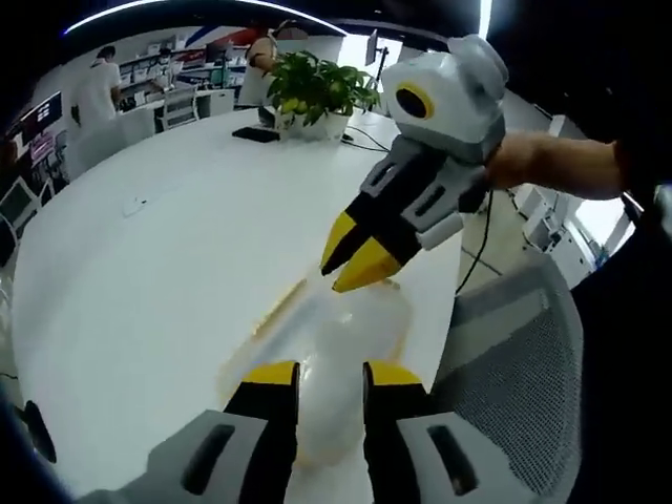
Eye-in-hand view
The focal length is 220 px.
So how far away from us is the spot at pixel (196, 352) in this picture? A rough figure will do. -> Maybe 188mm.
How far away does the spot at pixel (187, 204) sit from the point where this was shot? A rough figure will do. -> Maybe 341mm.
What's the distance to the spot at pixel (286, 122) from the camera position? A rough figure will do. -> 674mm.
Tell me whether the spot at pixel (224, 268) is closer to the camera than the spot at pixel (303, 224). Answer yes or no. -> Yes
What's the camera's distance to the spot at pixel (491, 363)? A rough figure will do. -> I'd say 196mm.
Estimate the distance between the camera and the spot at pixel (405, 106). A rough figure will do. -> Looks like 112mm.
